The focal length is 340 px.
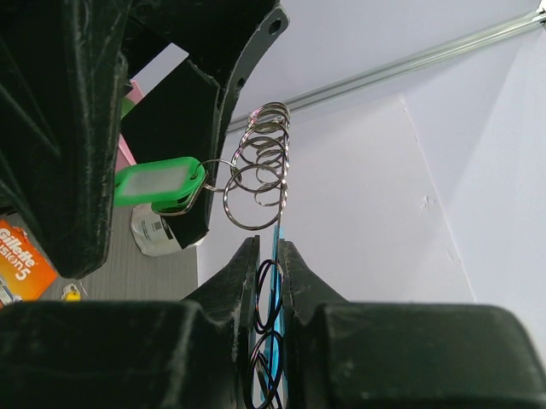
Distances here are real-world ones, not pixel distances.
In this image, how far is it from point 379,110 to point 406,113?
2.63 inches

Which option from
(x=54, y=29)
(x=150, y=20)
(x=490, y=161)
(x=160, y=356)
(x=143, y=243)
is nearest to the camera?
(x=160, y=356)

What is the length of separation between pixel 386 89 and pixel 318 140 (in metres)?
0.215

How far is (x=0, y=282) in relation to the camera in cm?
37.6

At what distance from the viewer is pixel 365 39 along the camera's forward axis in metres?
0.761

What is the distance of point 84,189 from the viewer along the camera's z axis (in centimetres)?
9.4

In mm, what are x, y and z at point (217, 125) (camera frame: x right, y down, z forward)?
(-27, -37, 157)

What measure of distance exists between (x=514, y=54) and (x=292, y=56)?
0.510 meters

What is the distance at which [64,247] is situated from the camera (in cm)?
9.8

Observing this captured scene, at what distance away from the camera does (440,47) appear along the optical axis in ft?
2.606

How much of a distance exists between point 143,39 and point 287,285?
132mm

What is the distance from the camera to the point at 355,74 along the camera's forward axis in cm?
85.3

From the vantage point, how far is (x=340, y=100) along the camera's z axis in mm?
886

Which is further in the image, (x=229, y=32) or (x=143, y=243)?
(x=143, y=243)

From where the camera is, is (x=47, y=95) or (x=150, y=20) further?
(x=150, y=20)

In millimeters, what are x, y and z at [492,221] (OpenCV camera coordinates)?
(436, 34, 661)

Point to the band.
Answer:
[276, 256]

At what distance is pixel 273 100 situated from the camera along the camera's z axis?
901mm
